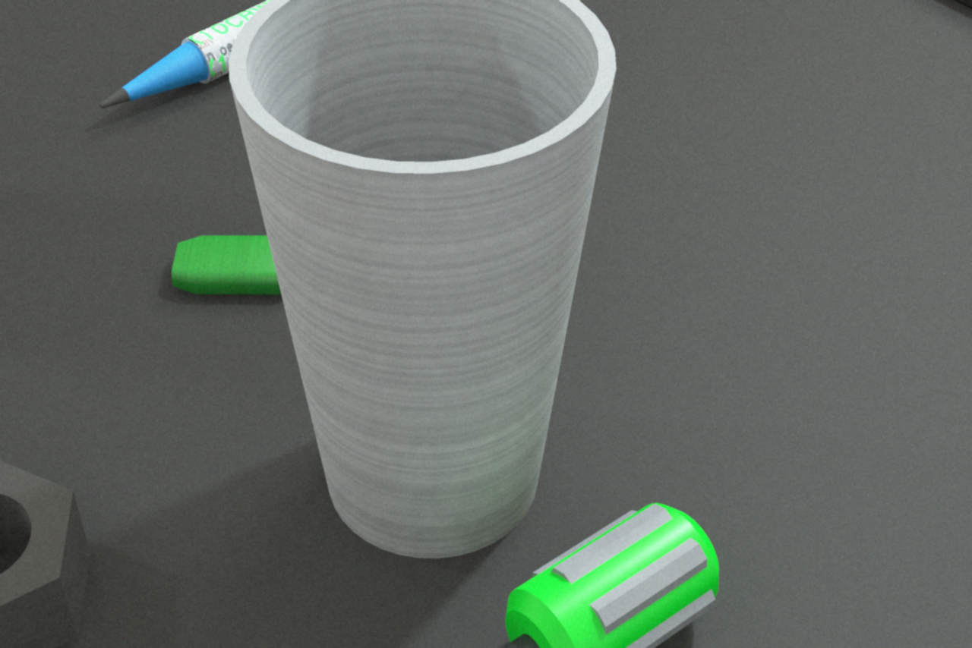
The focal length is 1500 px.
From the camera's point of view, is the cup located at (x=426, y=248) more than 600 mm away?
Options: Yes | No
No

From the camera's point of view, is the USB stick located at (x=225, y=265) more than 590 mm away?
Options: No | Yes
No

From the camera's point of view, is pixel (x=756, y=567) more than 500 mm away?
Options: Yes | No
No

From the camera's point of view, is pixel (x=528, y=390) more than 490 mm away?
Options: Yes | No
No

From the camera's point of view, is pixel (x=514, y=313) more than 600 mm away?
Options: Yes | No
No

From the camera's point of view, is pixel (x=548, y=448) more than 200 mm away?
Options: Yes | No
Yes

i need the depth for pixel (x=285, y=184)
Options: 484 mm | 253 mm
253 mm

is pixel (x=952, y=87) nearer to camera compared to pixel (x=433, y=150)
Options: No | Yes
No

